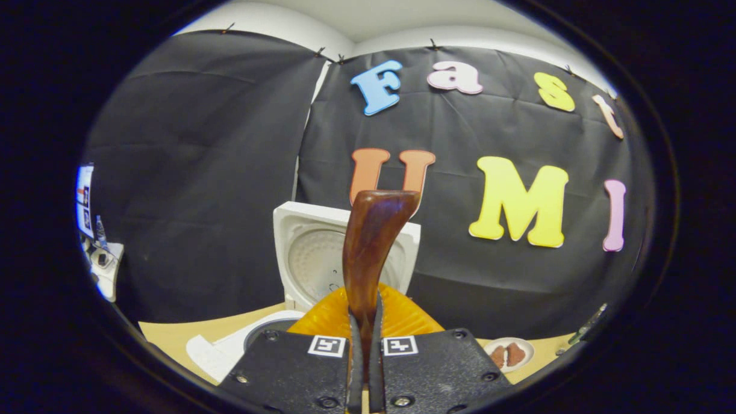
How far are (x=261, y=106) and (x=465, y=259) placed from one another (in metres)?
0.995

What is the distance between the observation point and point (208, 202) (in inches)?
20.90

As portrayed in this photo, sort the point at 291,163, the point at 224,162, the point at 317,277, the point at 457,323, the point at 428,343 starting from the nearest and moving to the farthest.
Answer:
1. the point at 428,343
2. the point at 317,277
3. the point at 457,323
4. the point at 224,162
5. the point at 291,163

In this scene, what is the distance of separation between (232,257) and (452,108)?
3.473 feet

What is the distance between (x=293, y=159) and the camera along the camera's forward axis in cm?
76.1

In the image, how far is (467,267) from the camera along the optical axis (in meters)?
0.520

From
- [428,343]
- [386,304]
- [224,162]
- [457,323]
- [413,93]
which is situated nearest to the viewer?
[428,343]

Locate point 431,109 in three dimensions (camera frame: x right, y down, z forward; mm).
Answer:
(237, -407, 606)

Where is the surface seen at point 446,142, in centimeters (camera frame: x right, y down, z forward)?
(26.7, -24.6, 58.7)

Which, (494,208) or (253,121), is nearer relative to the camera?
(494,208)

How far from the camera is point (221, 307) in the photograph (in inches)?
21.49

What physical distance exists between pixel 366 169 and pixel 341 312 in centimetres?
62.7

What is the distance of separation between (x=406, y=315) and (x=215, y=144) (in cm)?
80.2

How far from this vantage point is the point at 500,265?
1.550 ft

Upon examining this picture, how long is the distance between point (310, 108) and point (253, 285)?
95.5cm

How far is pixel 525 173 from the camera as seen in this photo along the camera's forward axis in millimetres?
466

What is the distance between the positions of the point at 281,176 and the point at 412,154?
52.0 centimetres

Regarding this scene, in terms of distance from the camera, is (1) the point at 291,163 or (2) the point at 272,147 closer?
(2) the point at 272,147

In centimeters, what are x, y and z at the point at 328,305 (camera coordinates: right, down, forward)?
(-2.5, 7.1, 10.6)

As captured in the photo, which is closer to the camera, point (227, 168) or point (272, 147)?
point (227, 168)

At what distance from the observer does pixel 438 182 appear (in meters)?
0.590

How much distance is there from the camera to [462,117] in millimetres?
560

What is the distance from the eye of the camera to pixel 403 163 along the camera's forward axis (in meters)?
0.640
